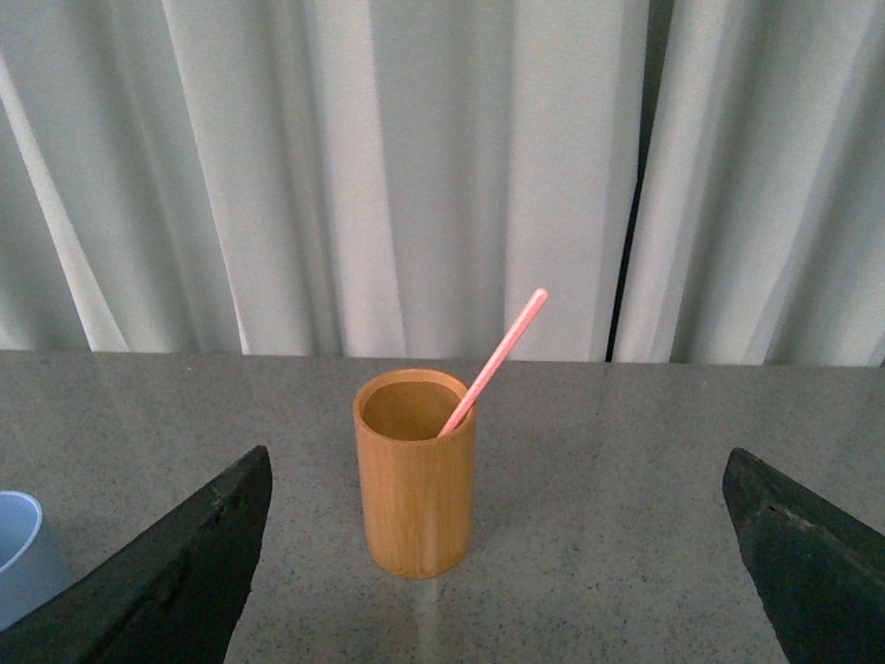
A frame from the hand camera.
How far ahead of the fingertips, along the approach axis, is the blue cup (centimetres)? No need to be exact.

12

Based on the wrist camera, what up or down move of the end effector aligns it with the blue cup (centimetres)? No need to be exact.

down 19

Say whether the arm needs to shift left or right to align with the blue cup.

left

